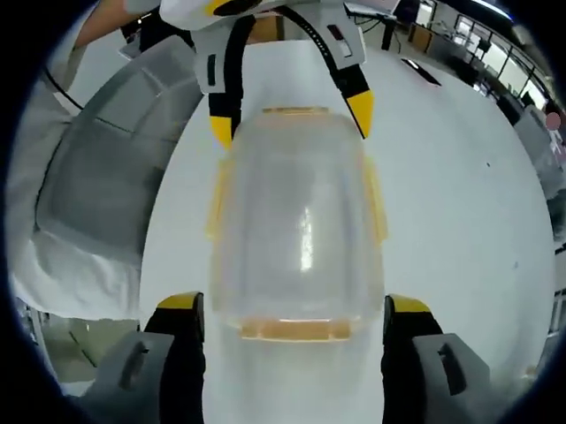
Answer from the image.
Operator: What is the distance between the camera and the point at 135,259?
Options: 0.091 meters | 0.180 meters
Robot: 0.180 meters
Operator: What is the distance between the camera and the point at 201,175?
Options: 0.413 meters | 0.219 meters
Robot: 0.219 meters
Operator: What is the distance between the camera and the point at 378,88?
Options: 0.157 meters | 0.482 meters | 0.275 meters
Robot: 0.275 meters
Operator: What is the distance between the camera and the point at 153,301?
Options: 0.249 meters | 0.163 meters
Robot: 0.163 meters
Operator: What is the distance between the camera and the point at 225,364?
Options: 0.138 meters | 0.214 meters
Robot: 0.138 meters
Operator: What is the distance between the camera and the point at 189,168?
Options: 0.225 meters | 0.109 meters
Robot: 0.225 meters
